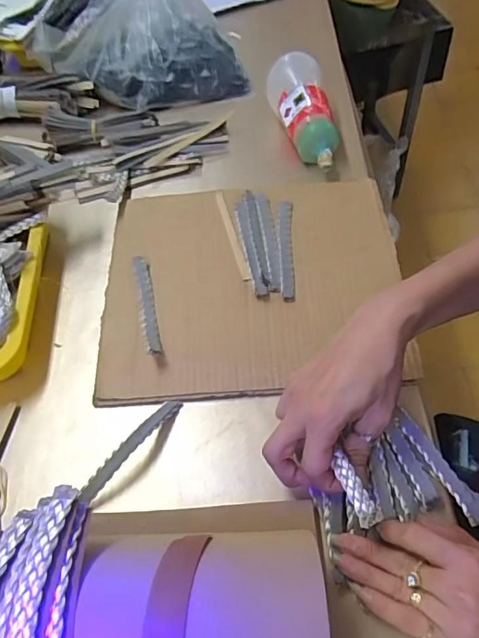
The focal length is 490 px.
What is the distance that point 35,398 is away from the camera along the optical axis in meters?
0.426

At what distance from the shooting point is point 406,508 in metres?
0.336

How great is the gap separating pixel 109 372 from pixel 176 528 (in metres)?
0.165

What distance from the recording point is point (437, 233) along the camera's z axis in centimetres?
153.8

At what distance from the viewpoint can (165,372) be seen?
16.85 inches

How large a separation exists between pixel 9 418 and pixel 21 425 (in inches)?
0.62

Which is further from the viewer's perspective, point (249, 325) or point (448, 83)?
point (448, 83)

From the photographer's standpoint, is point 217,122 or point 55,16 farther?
point 55,16

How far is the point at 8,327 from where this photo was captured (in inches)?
16.74

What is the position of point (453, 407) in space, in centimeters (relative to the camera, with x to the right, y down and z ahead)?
(53.7, 23.2, 121.6)

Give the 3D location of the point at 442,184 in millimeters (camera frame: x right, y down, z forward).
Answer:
(634, -398, 1644)

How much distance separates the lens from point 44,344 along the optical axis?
46.8cm

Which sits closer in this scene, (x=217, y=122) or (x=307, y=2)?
(x=217, y=122)

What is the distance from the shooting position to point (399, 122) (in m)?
1.488

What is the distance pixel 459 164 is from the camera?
5.519ft

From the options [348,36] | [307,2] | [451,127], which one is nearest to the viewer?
[307,2]

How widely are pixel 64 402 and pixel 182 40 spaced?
51.9cm

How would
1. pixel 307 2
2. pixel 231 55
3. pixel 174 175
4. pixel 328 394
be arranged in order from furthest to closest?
pixel 307 2, pixel 231 55, pixel 174 175, pixel 328 394

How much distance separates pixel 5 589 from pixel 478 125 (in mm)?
1970

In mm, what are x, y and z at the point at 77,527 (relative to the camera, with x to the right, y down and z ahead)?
(-88, 113, 247)

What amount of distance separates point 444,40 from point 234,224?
1081mm

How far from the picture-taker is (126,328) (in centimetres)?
46.3

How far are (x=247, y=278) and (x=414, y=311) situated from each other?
0.613ft
